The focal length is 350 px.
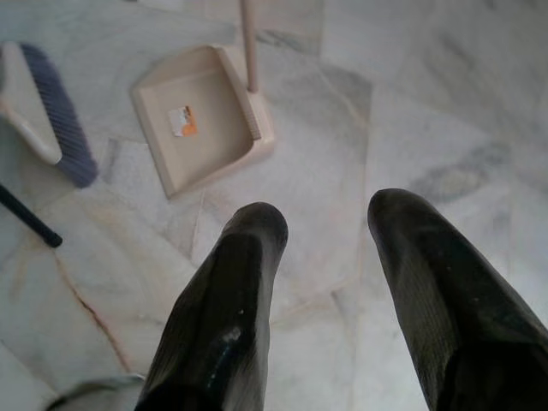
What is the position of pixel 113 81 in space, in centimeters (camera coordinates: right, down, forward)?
(-35.6, -26.9, 74.8)

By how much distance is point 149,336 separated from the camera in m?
0.63

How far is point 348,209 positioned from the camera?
712 mm

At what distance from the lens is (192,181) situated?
2.264 feet

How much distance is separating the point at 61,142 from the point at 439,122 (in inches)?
31.35

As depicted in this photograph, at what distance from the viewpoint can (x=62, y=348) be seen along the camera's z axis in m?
0.61

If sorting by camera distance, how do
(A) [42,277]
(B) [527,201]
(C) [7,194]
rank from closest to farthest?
(C) [7,194] → (A) [42,277] → (B) [527,201]

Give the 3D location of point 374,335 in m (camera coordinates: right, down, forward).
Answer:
(0.191, 0.252, 0.665)

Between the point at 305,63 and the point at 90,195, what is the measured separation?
543 millimetres

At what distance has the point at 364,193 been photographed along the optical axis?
0.72 meters

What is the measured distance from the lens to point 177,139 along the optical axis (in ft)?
2.31

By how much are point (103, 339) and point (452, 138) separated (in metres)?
0.84

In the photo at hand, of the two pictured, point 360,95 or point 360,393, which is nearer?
point 360,393

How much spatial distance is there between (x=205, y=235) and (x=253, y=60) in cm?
33.6

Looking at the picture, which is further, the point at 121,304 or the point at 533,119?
the point at 533,119

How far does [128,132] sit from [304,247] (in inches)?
17.03

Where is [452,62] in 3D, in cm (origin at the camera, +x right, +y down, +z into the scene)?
(43.6, -35.2, 84.4)

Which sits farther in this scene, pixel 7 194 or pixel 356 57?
pixel 356 57

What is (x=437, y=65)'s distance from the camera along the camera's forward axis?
2.747 ft

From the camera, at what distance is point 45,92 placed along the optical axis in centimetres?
66.0

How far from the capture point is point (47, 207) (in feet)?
2.18

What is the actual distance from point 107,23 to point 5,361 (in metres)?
0.74

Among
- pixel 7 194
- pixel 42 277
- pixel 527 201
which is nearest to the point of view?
pixel 7 194
